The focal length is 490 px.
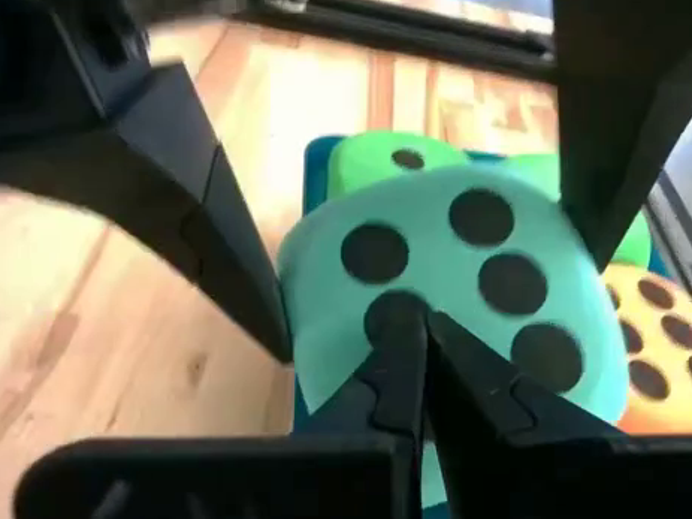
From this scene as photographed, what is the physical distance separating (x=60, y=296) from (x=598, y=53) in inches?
10.24

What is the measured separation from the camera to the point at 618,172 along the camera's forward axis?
0.105 metres

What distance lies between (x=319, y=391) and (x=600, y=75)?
0.096m

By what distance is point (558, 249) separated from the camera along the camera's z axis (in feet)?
0.391

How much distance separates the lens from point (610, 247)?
119 mm

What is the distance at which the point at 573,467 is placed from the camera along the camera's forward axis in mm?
39

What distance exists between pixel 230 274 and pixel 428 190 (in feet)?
0.184

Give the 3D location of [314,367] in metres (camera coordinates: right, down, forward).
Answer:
(-0.007, 0.025, 0.116)

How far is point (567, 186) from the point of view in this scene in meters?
0.124

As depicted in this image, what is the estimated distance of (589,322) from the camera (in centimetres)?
11.2

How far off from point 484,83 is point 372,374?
46.7cm

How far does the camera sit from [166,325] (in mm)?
254

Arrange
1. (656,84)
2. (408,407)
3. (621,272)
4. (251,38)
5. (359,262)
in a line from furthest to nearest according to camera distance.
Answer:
(251,38) → (621,272) → (359,262) → (656,84) → (408,407)

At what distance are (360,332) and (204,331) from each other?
0.161 meters

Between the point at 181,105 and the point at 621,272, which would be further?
the point at 621,272

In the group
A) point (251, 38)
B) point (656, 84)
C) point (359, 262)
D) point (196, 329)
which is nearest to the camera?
point (656, 84)

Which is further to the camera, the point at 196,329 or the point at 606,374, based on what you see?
the point at 196,329

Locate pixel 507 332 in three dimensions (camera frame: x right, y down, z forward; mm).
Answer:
(38, 17, 113)

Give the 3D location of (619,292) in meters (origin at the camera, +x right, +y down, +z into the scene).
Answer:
(0.116, 0.014, 0.195)

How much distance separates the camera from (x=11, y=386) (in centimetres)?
22.5

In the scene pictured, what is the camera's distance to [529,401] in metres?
0.064

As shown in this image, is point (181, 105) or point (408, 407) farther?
point (181, 105)
